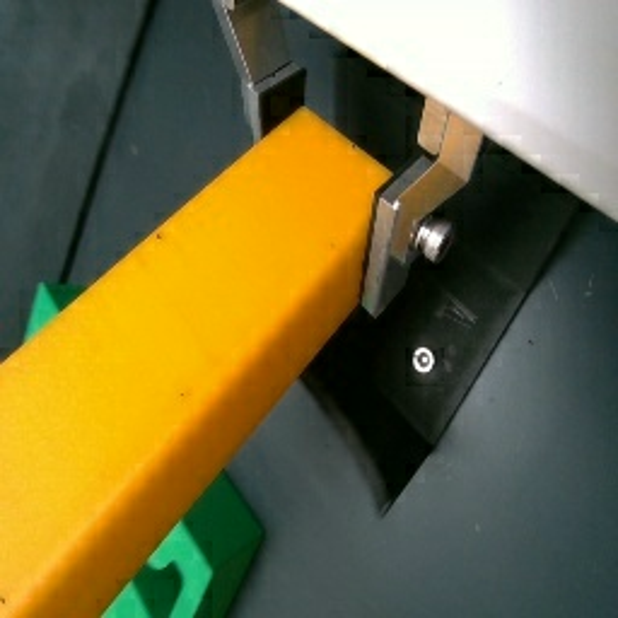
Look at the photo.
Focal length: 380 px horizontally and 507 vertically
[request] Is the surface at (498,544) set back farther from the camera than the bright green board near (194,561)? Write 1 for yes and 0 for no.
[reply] 0
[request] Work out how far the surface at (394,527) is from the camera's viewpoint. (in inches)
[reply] 8.1 in
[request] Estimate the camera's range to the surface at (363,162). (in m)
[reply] 0.136 m
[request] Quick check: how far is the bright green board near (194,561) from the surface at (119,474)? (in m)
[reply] 0.145 m
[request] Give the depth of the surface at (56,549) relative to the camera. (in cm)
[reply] 8.4 cm
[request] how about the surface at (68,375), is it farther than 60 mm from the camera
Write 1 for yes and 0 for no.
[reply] 1
